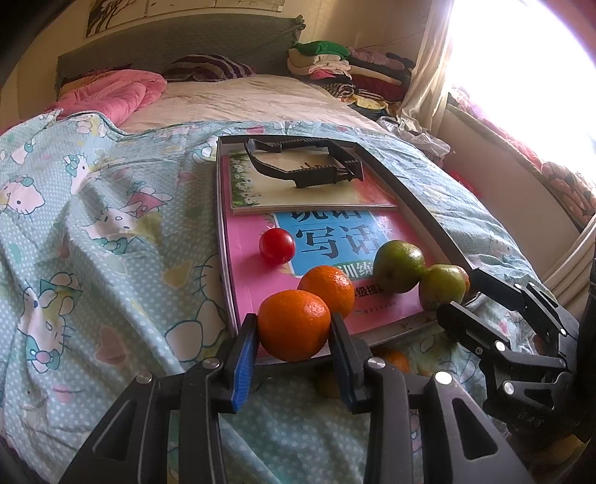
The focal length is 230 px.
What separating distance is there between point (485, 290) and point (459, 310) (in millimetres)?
92

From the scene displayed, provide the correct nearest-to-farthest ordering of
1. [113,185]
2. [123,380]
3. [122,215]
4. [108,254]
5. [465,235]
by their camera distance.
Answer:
[123,380] → [108,254] → [122,215] → [113,185] → [465,235]

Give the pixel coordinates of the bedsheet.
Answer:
(93, 223)

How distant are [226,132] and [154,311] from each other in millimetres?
325

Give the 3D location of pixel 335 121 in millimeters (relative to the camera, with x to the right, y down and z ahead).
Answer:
(112, -393, 555)

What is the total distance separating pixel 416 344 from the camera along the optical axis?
0.538ft

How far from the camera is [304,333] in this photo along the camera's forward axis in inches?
3.92

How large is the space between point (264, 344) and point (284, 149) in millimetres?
286

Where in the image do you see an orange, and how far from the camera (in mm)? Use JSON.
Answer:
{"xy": [294, 326], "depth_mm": 100}

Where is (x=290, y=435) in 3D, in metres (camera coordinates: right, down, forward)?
(-0.003, 0.103, 0.105)

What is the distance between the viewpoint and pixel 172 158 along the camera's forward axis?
272 mm

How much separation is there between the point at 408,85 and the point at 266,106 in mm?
1501

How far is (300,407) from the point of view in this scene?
121 millimetres

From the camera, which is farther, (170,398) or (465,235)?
(465,235)

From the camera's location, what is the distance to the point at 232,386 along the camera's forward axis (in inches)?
2.74

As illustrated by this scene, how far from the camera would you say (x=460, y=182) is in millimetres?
1223

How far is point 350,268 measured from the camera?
195 millimetres

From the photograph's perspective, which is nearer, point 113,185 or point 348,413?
point 348,413

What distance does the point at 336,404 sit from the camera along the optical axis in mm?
127
